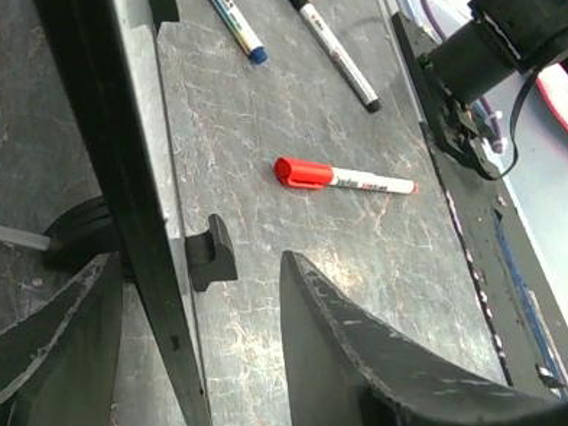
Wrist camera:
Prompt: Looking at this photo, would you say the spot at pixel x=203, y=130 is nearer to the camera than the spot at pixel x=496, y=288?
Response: yes

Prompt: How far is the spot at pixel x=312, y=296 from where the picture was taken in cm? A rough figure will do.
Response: around 11 cm

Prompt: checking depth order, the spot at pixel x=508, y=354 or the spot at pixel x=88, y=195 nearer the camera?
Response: the spot at pixel x=88, y=195

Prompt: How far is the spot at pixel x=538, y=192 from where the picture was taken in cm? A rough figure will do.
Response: around 67 cm

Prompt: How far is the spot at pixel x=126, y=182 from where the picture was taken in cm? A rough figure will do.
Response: around 8 cm

